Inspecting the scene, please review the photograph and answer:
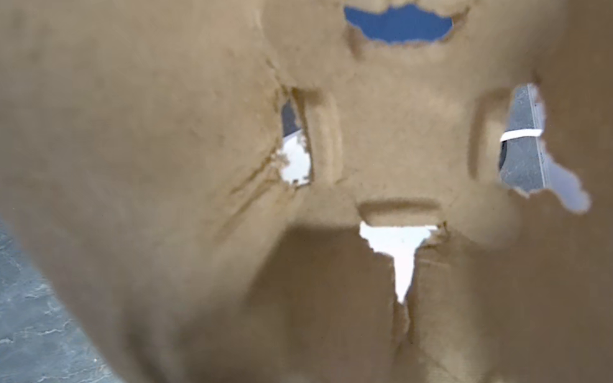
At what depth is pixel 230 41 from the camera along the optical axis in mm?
72

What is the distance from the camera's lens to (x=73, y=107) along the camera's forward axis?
0.205 ft

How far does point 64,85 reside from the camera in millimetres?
61

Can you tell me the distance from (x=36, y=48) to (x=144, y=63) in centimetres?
1.2

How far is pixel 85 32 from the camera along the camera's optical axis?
0.06 m

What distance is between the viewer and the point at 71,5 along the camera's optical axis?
0.191ft

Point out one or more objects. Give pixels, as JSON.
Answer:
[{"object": "brown pulp carrier", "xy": [419, 108]}]

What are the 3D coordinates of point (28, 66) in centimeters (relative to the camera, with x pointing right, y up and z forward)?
(-3.3, 1.4, 5.9)

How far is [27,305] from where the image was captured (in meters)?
0.41

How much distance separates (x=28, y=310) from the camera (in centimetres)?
41.2

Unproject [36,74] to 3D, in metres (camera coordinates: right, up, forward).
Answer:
(-0.033, 0.013, 0.060)

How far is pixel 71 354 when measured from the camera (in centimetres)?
41.7
